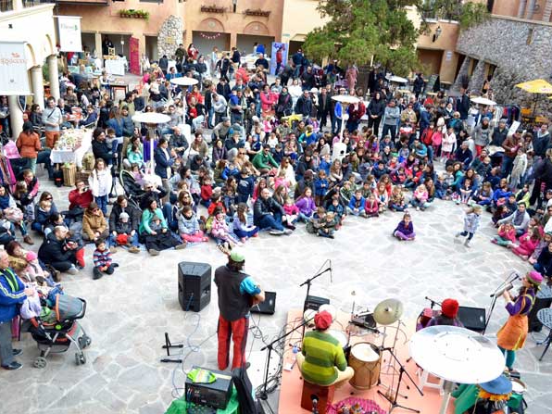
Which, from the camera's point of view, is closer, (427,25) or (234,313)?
(234,313)

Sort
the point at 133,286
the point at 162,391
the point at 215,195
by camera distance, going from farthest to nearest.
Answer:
the point at 215,195, the point at 133,286, the point at 162,391

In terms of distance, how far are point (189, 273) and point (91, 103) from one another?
41.6 feet

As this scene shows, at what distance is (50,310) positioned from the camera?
7785mm

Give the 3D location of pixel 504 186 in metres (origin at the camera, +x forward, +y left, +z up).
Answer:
(14.51, -6.13, 0.55)

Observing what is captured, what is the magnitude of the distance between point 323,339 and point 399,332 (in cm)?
303

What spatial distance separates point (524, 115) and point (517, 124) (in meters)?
4.59

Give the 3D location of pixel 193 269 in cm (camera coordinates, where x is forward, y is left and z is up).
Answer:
(925, 140, -105)

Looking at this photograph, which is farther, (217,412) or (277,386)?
(277,386)

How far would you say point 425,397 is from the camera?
7.46 meters

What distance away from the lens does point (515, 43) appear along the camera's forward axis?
84.4ft

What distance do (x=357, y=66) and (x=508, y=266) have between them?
44.5 feet

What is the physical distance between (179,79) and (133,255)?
8.47m

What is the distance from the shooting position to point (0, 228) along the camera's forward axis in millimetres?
9846

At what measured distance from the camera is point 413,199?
576 inches

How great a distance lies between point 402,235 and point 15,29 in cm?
1198

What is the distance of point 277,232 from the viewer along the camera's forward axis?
40.6 feet

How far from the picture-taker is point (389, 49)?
831 inches

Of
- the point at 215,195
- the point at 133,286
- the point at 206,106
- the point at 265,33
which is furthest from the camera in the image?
the point at 265,33

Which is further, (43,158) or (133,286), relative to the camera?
(43,158)

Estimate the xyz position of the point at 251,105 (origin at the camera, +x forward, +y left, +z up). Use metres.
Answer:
(18.49, 0.83, 3.45)

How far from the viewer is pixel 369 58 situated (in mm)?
20267

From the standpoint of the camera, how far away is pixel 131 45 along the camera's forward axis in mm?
28672
